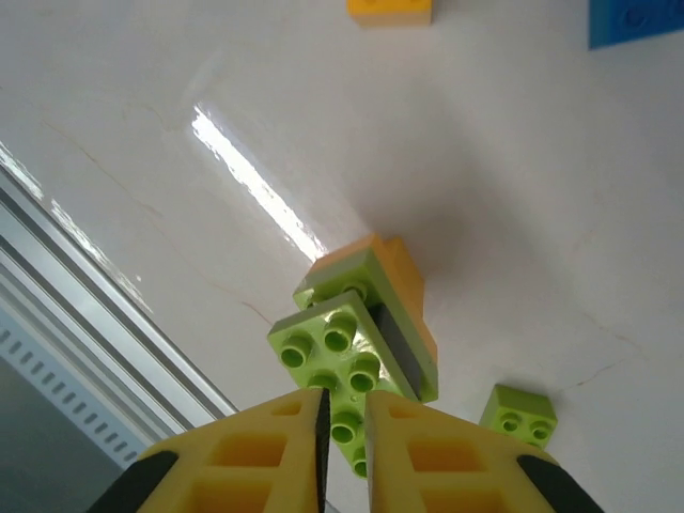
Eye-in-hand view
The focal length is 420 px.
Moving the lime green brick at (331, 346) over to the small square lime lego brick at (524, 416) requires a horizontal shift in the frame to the right.
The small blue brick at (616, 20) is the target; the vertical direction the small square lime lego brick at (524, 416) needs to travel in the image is up.
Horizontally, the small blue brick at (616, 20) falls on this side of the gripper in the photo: right
